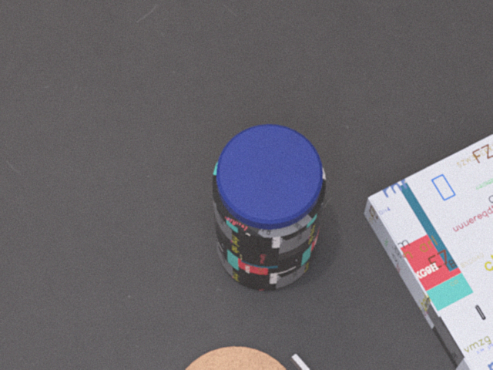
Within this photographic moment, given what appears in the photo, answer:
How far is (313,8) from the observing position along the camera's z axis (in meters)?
0.996

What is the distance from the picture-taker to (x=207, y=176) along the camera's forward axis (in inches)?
37.32

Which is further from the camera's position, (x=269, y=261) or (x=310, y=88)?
(x=310, y=88)

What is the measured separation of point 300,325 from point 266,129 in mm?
173

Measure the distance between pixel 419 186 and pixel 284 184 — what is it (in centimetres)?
15.4

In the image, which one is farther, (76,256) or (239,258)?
(76,256)

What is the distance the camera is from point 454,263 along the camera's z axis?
88.9cm

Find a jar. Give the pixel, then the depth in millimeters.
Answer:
(267, 206), 784 millimeters

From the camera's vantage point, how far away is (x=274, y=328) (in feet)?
2.980

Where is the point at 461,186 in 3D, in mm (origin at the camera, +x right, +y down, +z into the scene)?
(151, 1, 908)

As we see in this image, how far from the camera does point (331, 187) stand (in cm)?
94.5

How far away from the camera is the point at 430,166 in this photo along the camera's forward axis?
0.914 meters

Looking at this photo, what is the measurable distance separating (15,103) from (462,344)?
0.374 metres

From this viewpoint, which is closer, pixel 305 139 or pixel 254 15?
pixel 305 139

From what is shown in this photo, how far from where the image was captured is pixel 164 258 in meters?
0.926

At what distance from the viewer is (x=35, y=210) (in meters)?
0.938

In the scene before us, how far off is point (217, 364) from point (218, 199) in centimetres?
14.6

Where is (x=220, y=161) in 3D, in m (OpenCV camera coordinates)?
(-0.016, -0.014, 0.794)
